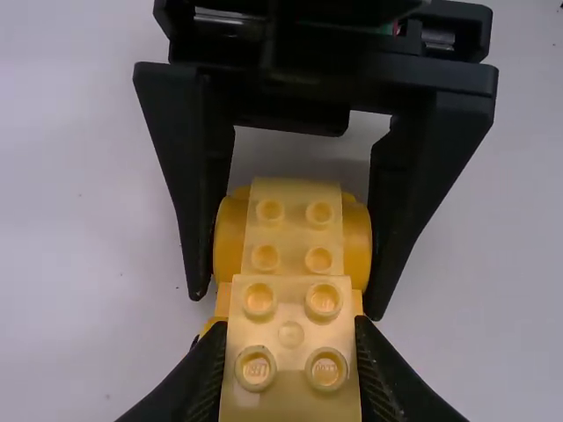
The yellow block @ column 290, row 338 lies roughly 1.3 cm from the fingertips.
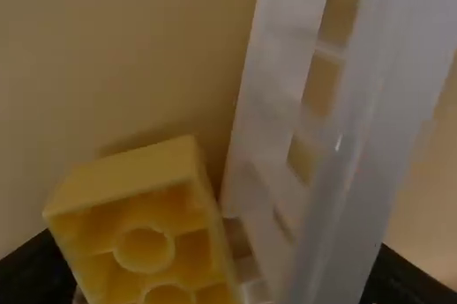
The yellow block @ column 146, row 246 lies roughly 2.8 cm from the fingertips.
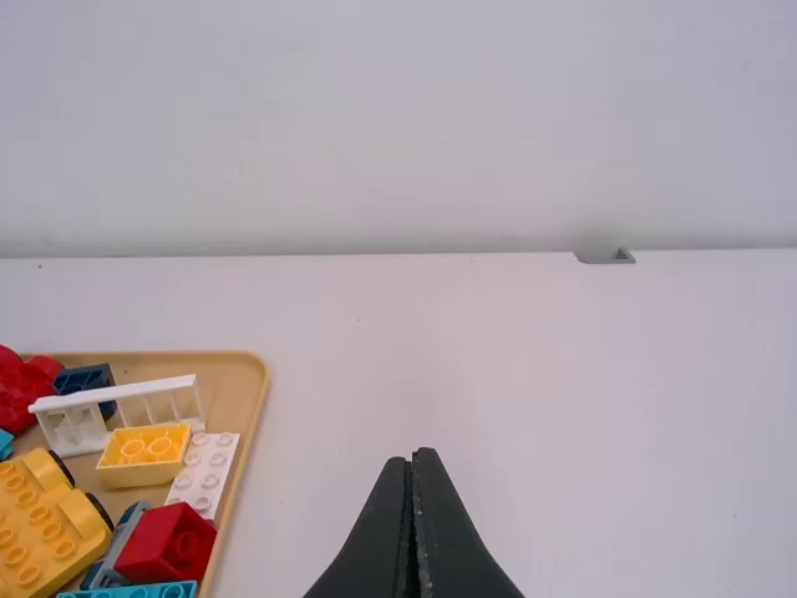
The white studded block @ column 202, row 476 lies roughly 24.9 cm from the fingertips.
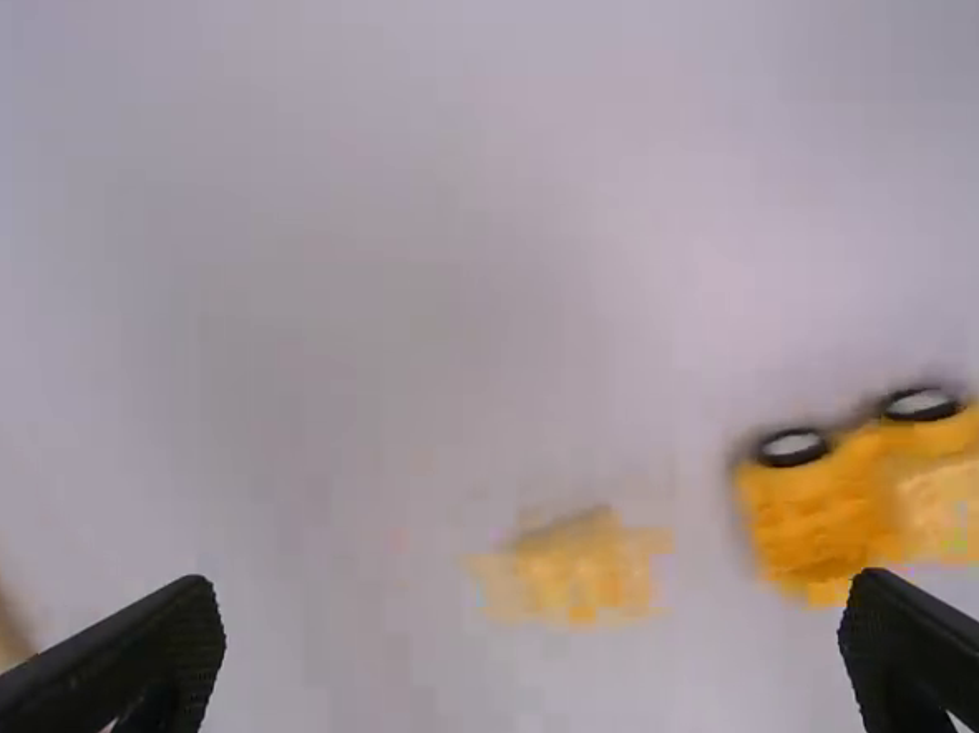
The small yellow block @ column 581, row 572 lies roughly 15.0 cm from the fingertips.
